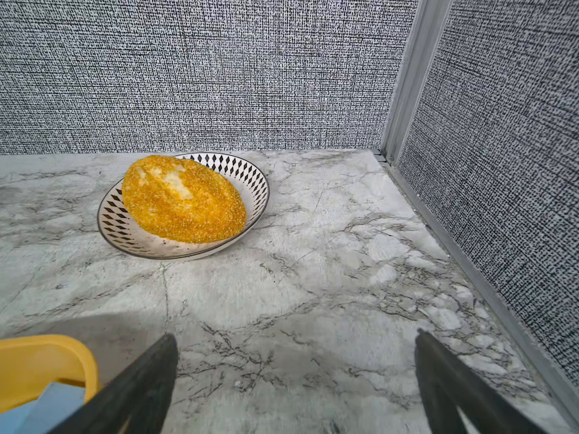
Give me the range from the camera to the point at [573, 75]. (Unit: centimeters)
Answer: approximately 23.3cm
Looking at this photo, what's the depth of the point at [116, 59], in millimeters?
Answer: approximately 409mm
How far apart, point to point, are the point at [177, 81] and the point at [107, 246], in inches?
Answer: approximately 11.4in
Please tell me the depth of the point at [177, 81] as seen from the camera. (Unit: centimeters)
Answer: approximately 43.5cm
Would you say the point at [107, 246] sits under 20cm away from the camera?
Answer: no
